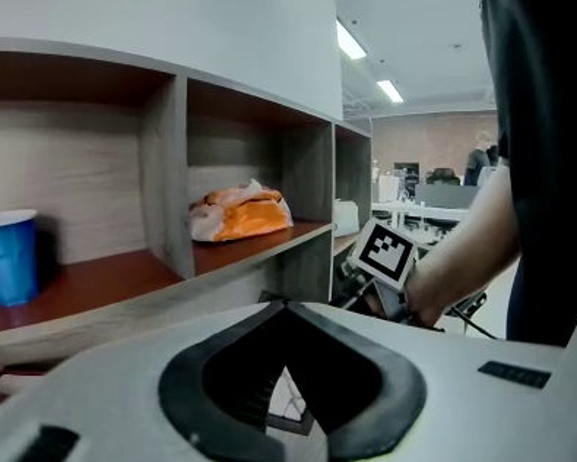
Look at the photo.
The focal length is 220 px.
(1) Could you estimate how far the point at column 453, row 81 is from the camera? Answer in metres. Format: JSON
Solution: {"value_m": 2.882}
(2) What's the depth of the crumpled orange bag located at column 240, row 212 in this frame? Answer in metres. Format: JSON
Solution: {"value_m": 0.350}
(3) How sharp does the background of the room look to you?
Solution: The background looks rather soft and lacks fine detail.
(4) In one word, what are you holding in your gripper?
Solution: Nothing
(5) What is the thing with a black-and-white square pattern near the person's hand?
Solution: A square marker tag on a device
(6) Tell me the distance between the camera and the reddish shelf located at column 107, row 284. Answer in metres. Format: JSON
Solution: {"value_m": 0.191}
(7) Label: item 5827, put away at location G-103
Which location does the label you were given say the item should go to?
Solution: Location G-103
